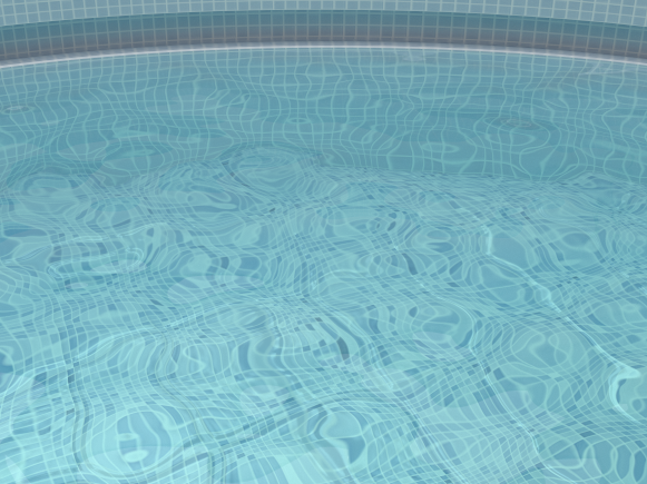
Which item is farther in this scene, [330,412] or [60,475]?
[330,412]

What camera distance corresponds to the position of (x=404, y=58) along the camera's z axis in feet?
10.8

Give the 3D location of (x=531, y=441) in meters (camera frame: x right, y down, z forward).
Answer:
(0.35, 0.34, 1.65)

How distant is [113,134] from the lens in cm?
272

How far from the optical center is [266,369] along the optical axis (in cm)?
182

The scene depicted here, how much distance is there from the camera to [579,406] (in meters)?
1.72

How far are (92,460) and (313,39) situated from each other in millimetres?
2128

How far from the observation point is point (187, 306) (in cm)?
200

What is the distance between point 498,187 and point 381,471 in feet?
3.52

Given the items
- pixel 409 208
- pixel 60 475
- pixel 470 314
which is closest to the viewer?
pixel 60 475

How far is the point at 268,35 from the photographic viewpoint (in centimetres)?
341

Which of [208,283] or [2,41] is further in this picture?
[2,41]

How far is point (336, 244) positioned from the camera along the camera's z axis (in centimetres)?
221

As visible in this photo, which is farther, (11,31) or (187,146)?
(11,31)

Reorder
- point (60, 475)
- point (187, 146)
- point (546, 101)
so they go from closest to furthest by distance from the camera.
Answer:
point (60, 475) < point (187, 146) < point (546, 101)

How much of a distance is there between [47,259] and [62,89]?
3.26 ft

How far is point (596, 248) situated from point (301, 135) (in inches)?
35.9

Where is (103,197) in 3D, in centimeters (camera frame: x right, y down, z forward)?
(-52, -11, 240)

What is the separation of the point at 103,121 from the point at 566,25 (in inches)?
63.2

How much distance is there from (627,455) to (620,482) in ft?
0.22

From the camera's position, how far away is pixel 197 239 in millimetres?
2227

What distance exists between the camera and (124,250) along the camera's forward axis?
218cm

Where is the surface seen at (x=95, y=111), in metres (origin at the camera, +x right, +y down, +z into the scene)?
(-0.64, -0.37, 2.85)
